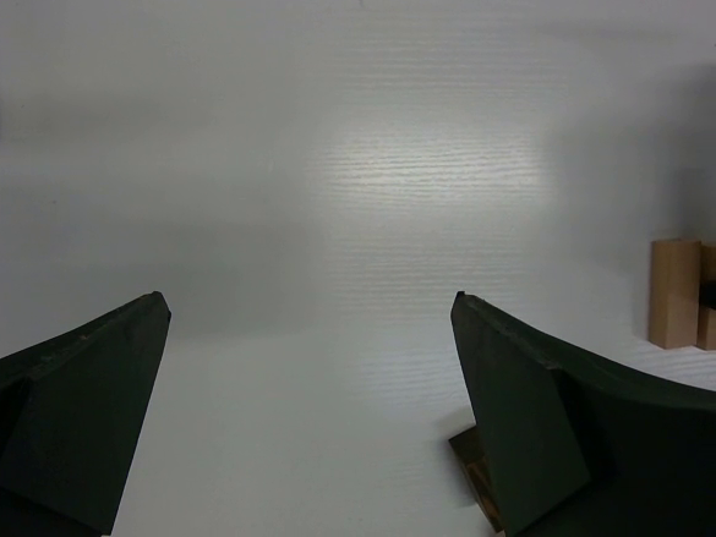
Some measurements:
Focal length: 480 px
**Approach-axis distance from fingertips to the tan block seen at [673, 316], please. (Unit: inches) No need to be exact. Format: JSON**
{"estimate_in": 3}

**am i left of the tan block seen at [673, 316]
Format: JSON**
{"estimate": true}

